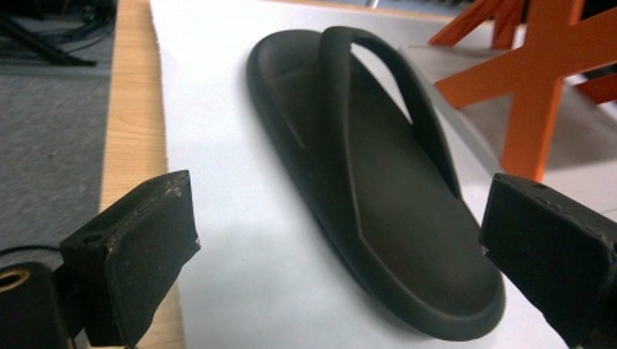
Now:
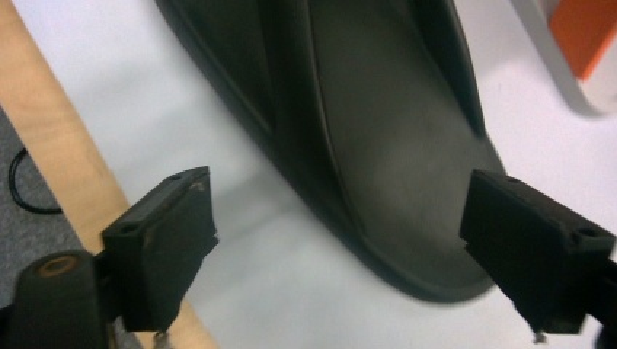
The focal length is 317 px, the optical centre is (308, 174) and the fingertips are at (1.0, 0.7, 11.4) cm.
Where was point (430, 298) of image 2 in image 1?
[431, 327]
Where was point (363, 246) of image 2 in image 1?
[366, 254]
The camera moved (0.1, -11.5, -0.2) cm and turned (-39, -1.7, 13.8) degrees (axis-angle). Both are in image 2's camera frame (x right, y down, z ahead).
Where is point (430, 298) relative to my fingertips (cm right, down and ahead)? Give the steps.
Match in image 1: (431, 327)
Lens distortion: small
Corrected for the turn = (431, 327) rotated by (39, 1.7, -13.8) degrees = (442, 68)
Disparity in y = 68 - 298 = -230 px
Pixels from centre = 68 - 174 = -106 px
Depth = (focal length × move down - pixels from centre × move ahead) / disparity = (317 × (-11.5) - (-106) × (-0.2)) / (-230) = (-3645.5 - 21.2) / (-230) = -3666.7 / (-230) = 15.9 cm
Right of the camera = (x - centre x) × depth / focal length = (430 - 308) × 15.9 / 317 = 6.1 cm
Down from the camera = (y - centre y) × depth / focal length = (298 - 174) × 15.9 / 317 = 6.2 cm
Offset = (right, down, depth) - fingertips = (6.1, 6.2, 15.9) - (1.0, 0.7, 11.4) = (5.1, 5.5, 4.5) cm
Between the fingers? no
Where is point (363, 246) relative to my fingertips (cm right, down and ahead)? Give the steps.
Match in image 1: (366, 254)
Lens distortion: small
Corrected for the turn = (366, 254) rotated by (39, 1.7, -13.8) degrees = (372, 9)
Disparity in y = 9 - 246 = -237 px
Pixels from centre = 9 - 174 = -165 px
Depth = (focal length × move down - pixels from centre × move ahead) / disparity = (317 × (-11.5) - (-165) × (-0.2)) / (-237) = (-3645.5 - 33) / (-237) = -3678.5 / (-237) = 15.5 cm
Right of the camera = (x - centre x) × depth / focal length = (363 - 308) × 15.5 / 317 = 2.7 cm
Down from the camera = (y - centre y) × depth / focal length = (246 - 174) × 15.5 / 317 = 3.5 cm
Offset = (right, down, depth) - fingertips = (2.7, 3.5, 15.5) - (1.0, 0.7, 11.4) = (1.7, 2.8, 4.1) cm
Between the fingers? no
